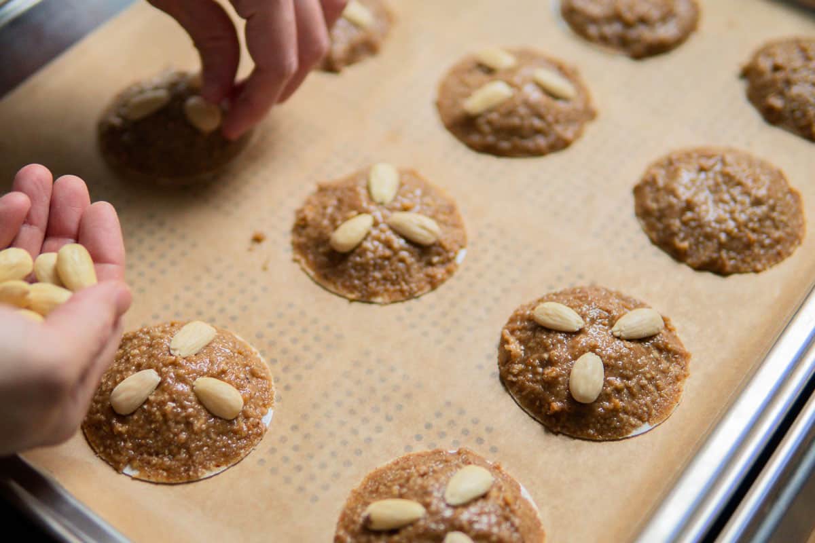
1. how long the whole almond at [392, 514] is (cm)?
2.1 centimetres.
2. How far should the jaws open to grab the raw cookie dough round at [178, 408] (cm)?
7.1 centimetres.
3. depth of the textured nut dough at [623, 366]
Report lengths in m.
0.406 metres.
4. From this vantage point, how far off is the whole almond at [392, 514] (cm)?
36.6 centimetres.
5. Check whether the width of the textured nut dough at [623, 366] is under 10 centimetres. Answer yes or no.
Yes.
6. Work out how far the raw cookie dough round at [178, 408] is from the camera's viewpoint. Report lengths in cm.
39.2 centimetres.
